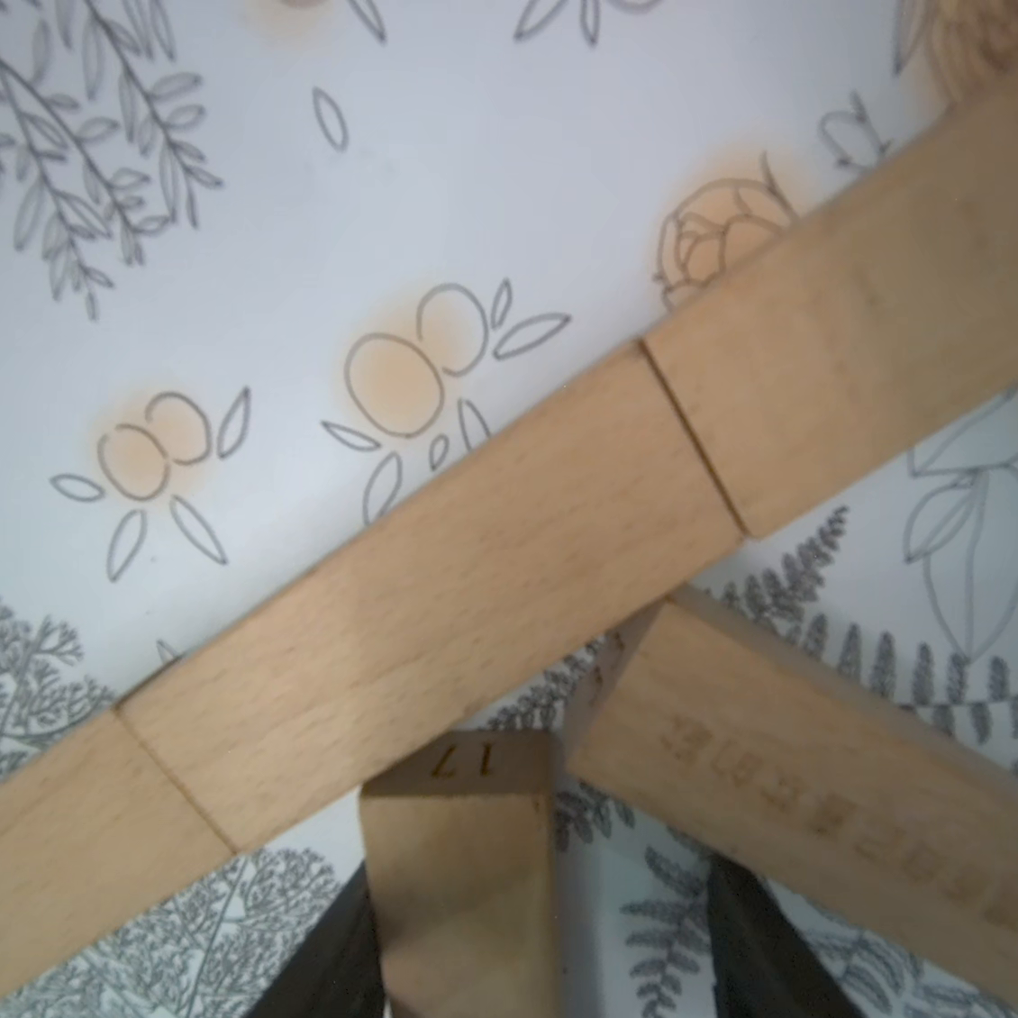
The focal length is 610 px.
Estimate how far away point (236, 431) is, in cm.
8.1
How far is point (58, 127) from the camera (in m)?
0.072
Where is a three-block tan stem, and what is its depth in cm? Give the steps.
Location: (416, 599)
Opposite edges: (531, 409), (654, 600)
Apparent size = √((654 − 531)² + (600 − 409)²) = 227 px
Real size ≈ 2.4 cm
Distance from the camera = focal length × real size / apparent size = 610 × 2.4 / 227 = 6.4 cm
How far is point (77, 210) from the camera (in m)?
0.074
